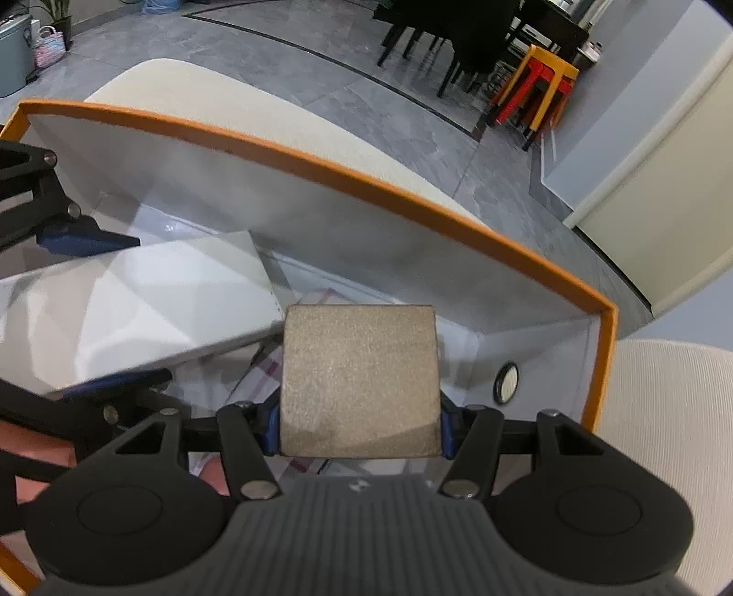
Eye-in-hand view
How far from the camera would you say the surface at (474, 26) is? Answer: About 42.5 inches.
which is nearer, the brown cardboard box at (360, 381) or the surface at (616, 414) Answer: The brown cardboard box at (360, 381).
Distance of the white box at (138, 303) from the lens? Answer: About 5.2 inches.
